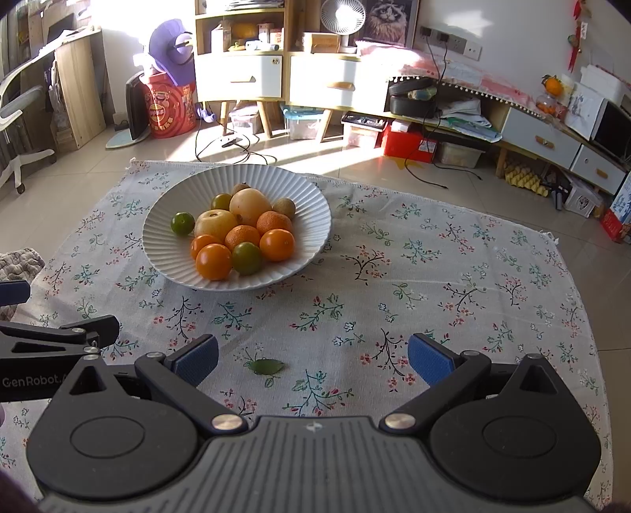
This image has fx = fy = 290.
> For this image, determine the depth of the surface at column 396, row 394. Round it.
9in
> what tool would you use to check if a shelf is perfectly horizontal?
a spirit level
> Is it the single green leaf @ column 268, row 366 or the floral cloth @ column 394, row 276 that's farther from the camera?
the floral cloth
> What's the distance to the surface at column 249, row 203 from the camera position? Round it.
12in
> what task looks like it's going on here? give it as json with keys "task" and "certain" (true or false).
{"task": "possibly picking up or moving produce on the table", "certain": false}
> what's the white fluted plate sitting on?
the plate is sitting on a white cloth with a floral print.
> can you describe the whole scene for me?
a black gripper with blue pads reaches over a table covered in a flowery cloth, where a white plate holds a pile of round fruits or vegetables. behind it is a sunlit tiled room with white drawers, a small fan, storage boxes and a desk chair off to the left.
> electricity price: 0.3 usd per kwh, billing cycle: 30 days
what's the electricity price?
0.3 usd per kwh
